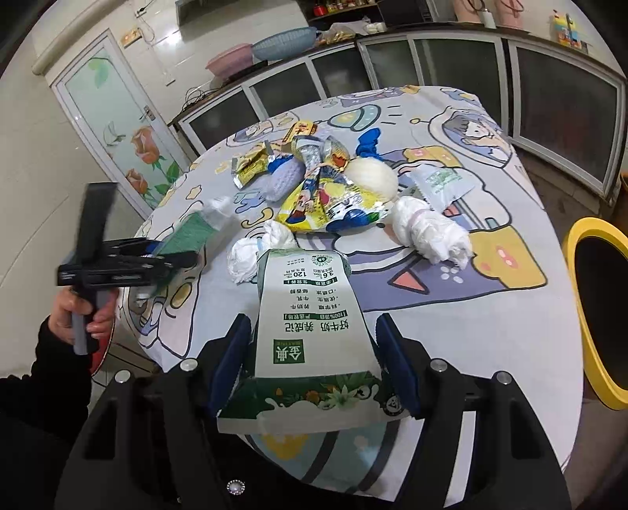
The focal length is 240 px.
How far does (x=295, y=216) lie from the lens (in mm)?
261

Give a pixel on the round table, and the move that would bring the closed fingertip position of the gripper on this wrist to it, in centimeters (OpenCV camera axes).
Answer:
(490, 334), offset (12.8, 2.1, 0.5)

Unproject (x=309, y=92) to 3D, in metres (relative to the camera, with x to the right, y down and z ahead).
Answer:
(-0.028, -1.123, 1.394)

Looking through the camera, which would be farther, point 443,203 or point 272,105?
point 272,105

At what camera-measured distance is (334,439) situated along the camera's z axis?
13.1 centimetres

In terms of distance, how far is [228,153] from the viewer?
611 millimetres

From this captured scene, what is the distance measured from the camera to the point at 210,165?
596mm

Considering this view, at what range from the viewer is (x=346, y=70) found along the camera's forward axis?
140.4cm

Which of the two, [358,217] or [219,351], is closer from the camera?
[219,351]

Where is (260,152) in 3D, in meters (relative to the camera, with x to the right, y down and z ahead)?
(-0.099, -0.189, 0.410)

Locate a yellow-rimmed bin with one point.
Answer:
(581,314)

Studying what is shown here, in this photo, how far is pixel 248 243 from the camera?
0.258m

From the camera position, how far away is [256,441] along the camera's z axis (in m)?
0.149

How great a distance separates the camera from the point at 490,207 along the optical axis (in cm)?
21.1

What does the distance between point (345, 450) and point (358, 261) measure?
0.169 m

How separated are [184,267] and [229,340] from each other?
19.0 centimetres

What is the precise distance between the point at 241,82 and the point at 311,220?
4.691 feet

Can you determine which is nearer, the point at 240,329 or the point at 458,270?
the point at 240,329

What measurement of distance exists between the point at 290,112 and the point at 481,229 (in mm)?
700
